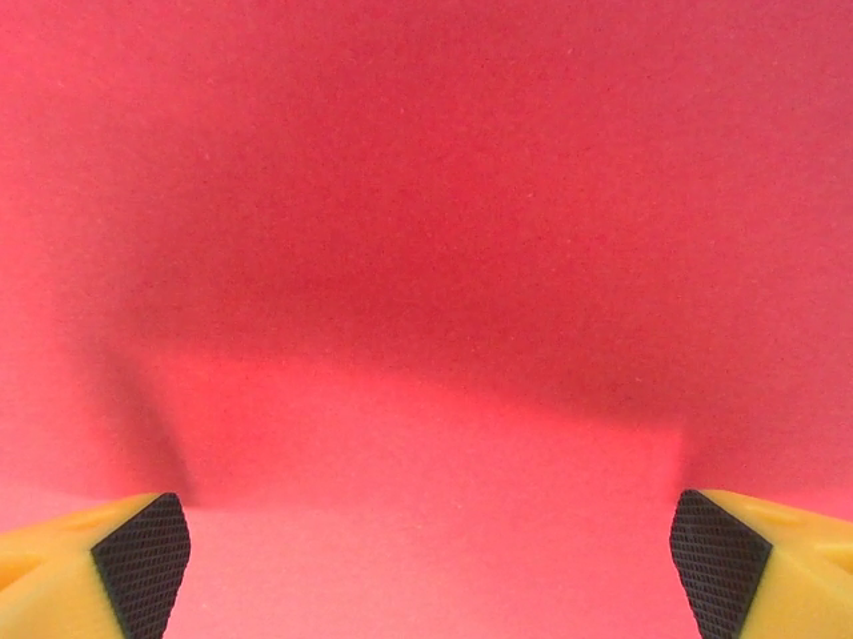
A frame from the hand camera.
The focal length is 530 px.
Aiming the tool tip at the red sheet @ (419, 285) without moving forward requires 2 millimeters left and 42 millimeters up.
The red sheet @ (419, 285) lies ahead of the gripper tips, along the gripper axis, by 6 millimeters.
